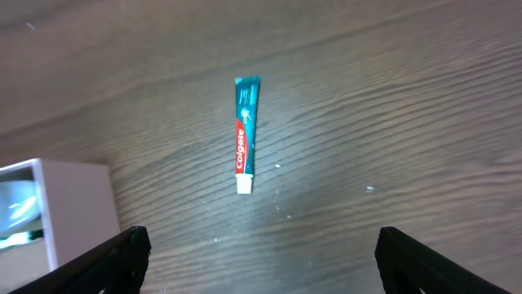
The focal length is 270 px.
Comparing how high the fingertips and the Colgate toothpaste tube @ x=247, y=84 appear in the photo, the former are lower.
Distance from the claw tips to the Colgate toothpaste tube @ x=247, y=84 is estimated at 268 mm.
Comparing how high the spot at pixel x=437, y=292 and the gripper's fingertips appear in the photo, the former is lower.
